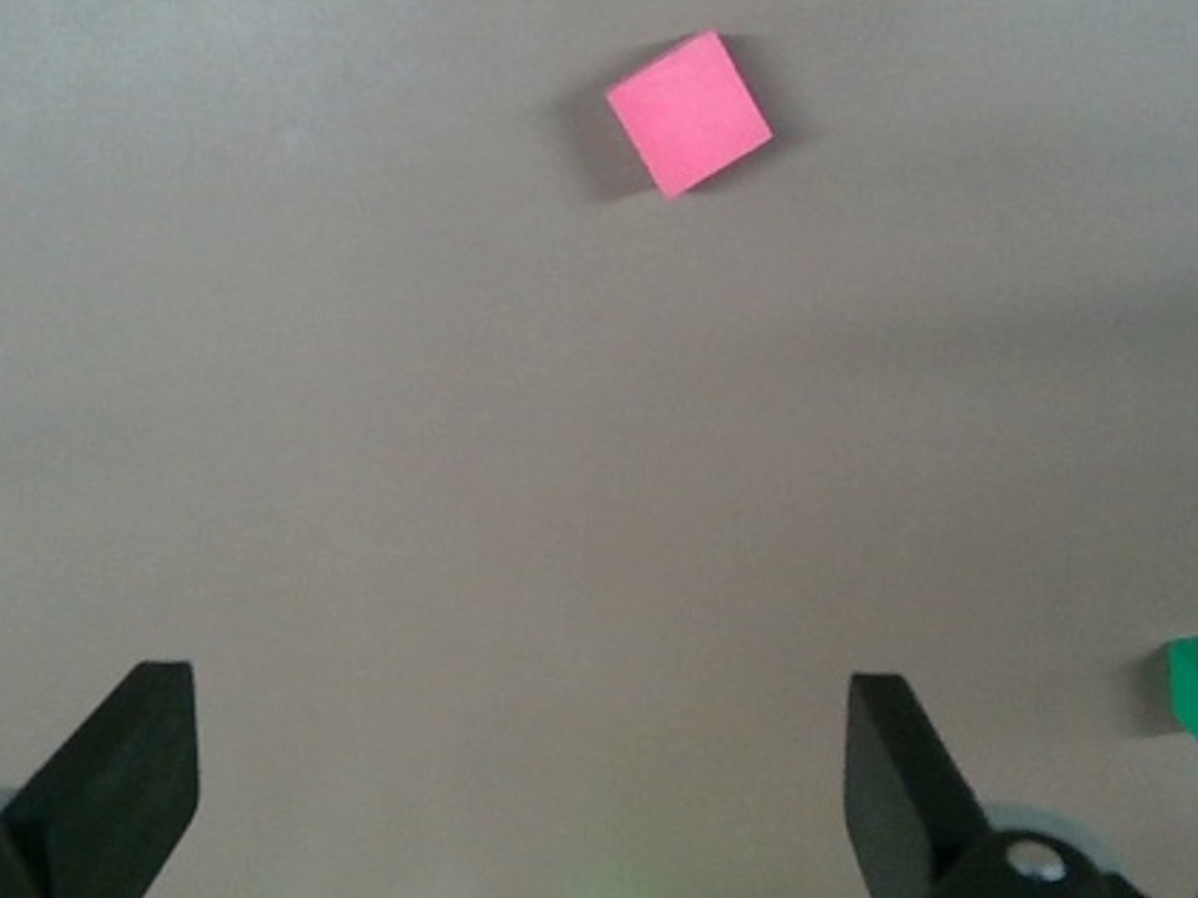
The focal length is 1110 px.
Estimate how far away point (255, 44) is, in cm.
58.0
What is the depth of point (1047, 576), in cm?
64.5
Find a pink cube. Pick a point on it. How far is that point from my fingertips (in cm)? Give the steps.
Where the fingertips would meet: at (522, 734), depth ≈ 16.4 cm
Pink cube: at (687, 110), depth ≈ 53.0 cm
Ahead = object depth - fingertip depth = 53.0 - 16.4 = 36.6 cm
Right of the fingertips ≈ 5.6 cm
Down from the fingertips ≈ -16.0 cm
Total distance = √(ahead² + right² + down²) = √(36.6² + 5.6² + (-16.0)²) = 40.3 cm
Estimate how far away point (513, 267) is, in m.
0.61
